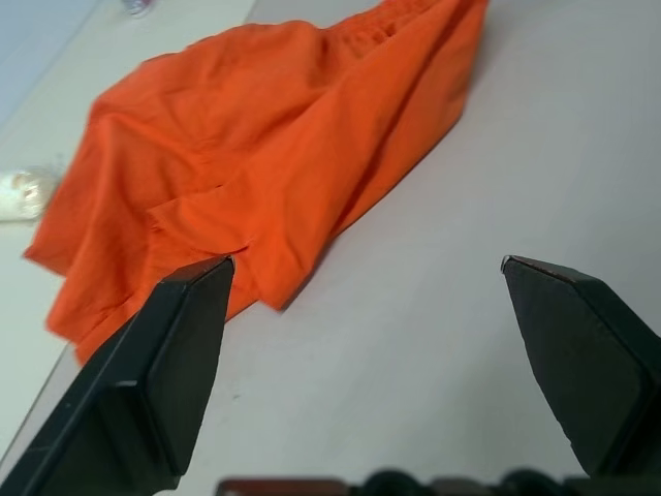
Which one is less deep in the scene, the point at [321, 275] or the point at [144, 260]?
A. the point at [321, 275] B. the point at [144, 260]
A

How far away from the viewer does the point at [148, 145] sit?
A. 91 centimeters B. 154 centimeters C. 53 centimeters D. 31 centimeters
D

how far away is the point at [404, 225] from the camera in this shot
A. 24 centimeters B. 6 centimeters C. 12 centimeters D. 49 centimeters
A

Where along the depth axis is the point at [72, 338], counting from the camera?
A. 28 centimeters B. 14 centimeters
A

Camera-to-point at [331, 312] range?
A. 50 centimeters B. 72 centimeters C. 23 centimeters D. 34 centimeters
C

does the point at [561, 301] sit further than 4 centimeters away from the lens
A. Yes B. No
A

